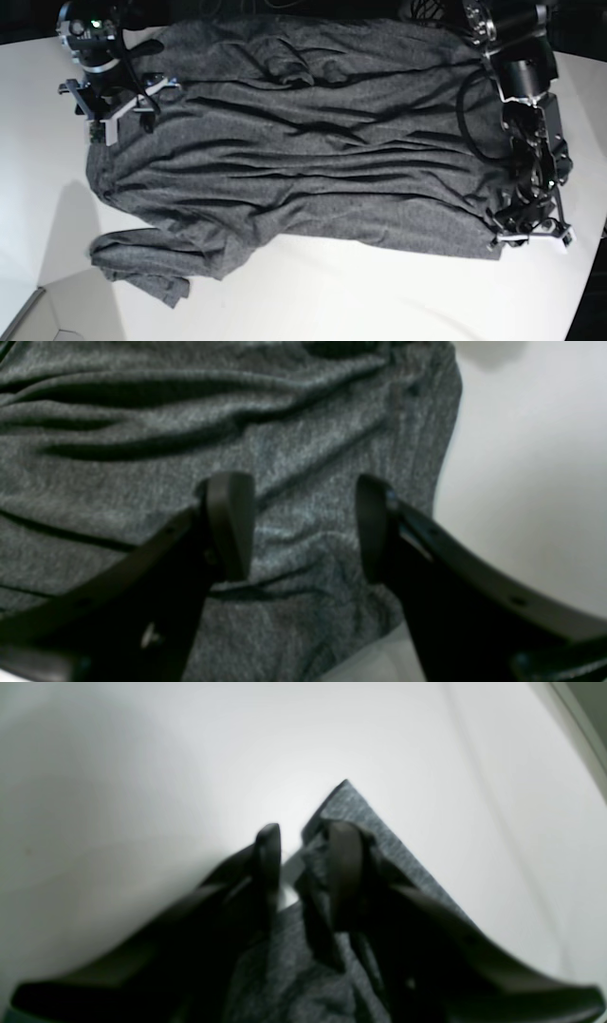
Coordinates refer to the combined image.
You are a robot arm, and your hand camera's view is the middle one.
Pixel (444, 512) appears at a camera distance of 0.174 m.
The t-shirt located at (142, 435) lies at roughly 0.160 m from the camera.
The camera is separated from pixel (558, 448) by 0.186 m.
